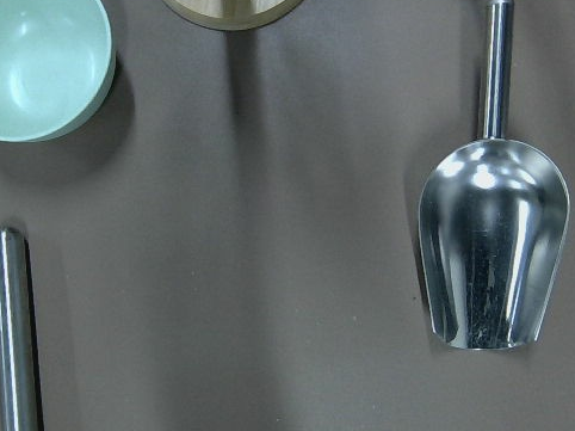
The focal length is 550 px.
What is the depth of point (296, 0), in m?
0.429
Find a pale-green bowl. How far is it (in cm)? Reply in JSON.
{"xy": [23, 49], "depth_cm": 43.9}
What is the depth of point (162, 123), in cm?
43.3
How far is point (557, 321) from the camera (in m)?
0.388
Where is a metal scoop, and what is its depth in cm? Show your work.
Pixel: (494, 205)
Opposite edges: (439, 164), (567, 189)
Span in the image = sqrt((567 - 439)^2 + (189 - 164)^2) = 130 px
Actual span ≈ 8.2 cm
Depth = focal length * actual span / span in the image = 550 * 8.2 / 130 = 34.7 cm
